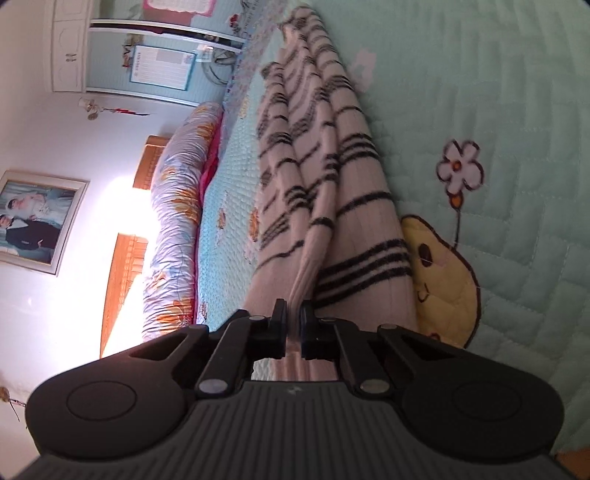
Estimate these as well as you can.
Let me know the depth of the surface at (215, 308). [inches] about 29.9 inches
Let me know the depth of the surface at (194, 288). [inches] about 40.6 inches
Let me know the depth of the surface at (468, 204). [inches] about 4.6 inches
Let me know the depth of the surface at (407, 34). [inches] about 6.3 inches
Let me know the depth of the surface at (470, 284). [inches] about 4.3 inches
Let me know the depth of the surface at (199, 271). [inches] about 41.0 inches
